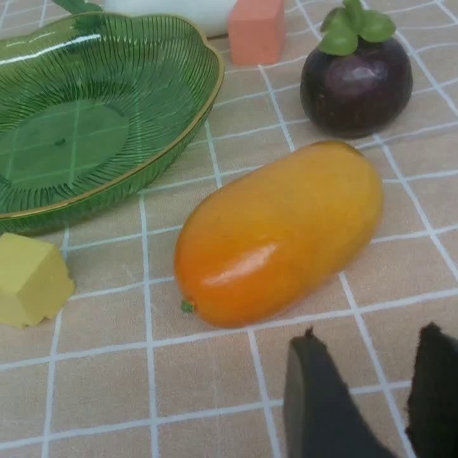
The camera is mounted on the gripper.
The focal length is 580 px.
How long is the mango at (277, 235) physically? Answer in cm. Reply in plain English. around 10.8 centimeters
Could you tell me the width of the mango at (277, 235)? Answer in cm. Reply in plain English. About 6.4 centimeters, judging by the image.
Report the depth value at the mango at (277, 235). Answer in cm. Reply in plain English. 24.2 centimeters from the camera.
